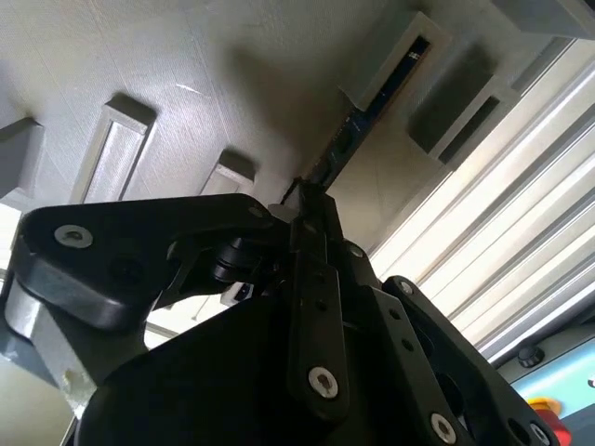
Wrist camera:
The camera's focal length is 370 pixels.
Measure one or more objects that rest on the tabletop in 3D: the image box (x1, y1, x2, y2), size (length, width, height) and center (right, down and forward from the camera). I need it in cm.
- gray plastic slot holder: [339, 12, 452, 111], [3.5, 1.6, 2.6], [3.3, -5.9, 13.5] cm
- gray plastic slot holder: [407, 62, 521, 169], [3.6, 1.8, 2.5], [6.4, -4.4, 14.8] cm

